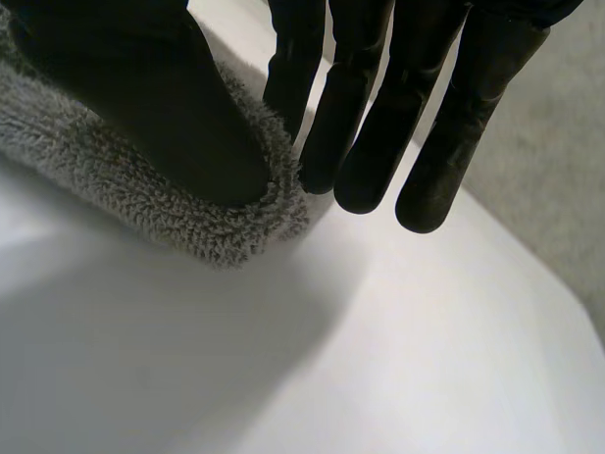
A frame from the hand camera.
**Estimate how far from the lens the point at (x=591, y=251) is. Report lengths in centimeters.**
The camera is 57.5 centimeters from the point at (x=591, y=251).

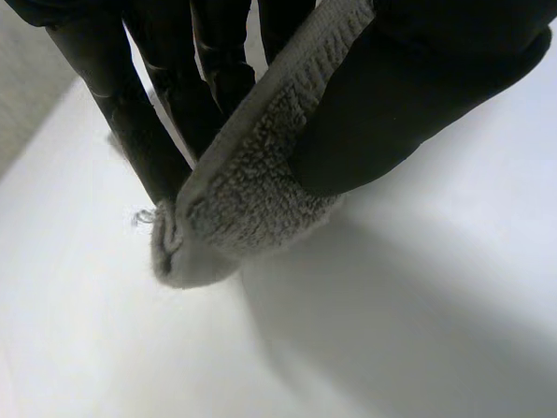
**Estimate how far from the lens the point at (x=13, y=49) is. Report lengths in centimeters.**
The camera is 56.5 centimeters from the point at (x=13, y=49).

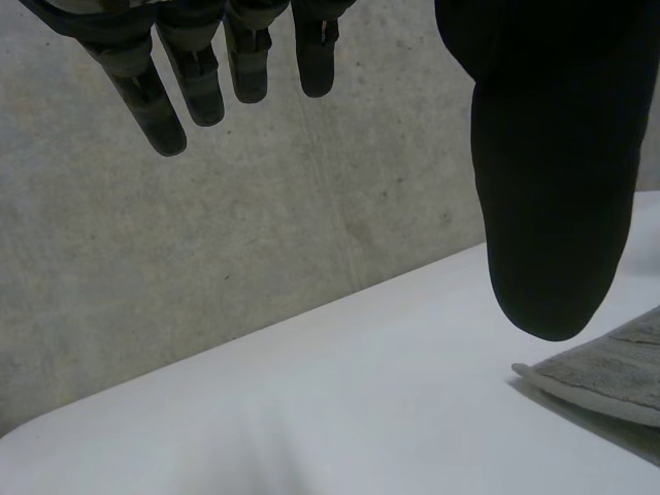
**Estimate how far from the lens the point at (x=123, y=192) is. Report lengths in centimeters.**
The camera is 58.8 centimeters from the point at (x=123, y=192).

